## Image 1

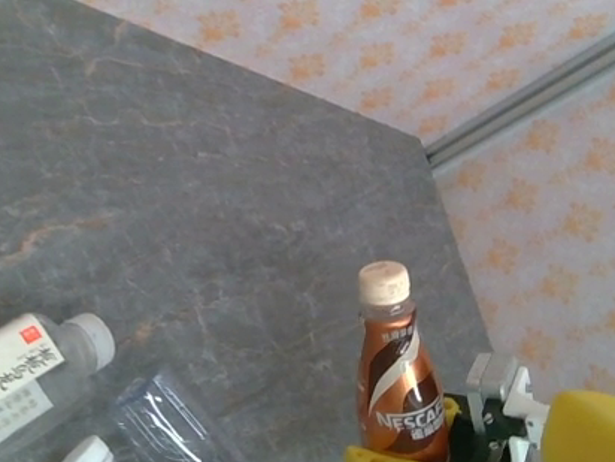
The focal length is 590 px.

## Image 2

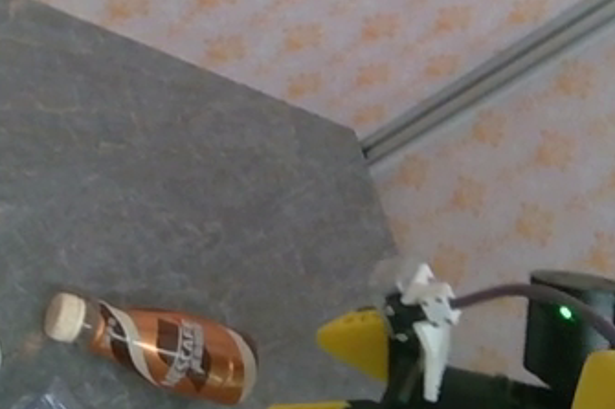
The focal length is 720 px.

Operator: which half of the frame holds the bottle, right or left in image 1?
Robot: right
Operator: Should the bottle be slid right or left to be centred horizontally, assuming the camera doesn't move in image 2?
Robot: right
